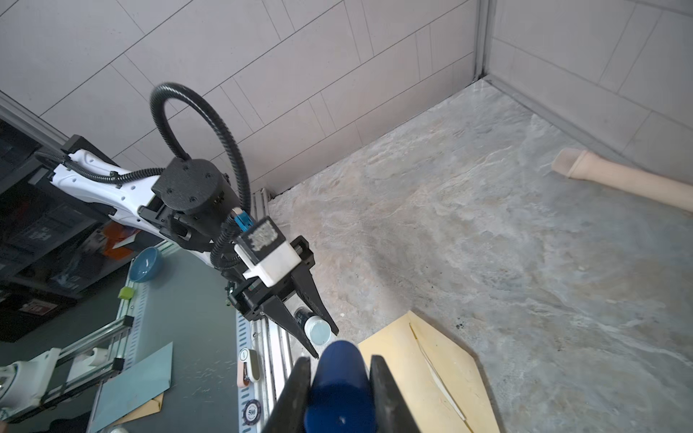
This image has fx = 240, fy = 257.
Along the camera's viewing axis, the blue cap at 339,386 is 78 millimetres out.
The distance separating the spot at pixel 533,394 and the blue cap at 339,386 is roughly 427 millimetres.
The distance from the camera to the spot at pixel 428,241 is 515 millimetres.
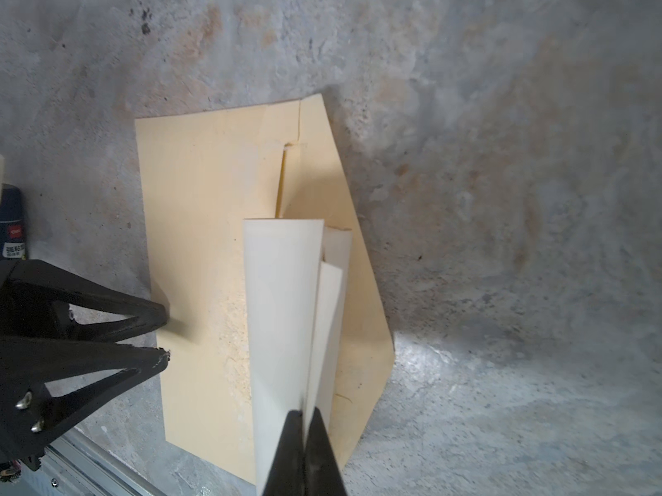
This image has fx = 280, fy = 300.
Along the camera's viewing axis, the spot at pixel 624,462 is 116 millimetres out.
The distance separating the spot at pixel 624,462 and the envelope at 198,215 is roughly 215 millimetres.
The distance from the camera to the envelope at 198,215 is 156 millimetres.
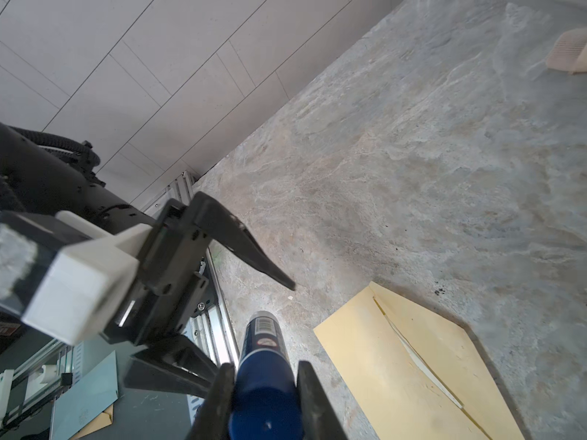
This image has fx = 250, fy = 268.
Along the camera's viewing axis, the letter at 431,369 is 330 millimetres out.
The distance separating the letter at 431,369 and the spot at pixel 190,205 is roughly 352 millimetres.
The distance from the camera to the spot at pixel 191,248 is 168 millimetres.
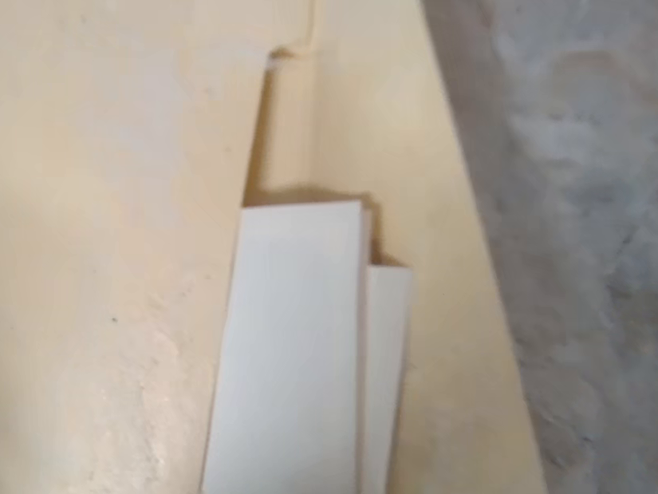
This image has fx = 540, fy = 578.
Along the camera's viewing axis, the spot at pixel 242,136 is 100 millimetres out.
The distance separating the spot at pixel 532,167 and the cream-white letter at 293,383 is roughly 52 millimetres.
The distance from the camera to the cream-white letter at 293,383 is 99 millimetres.
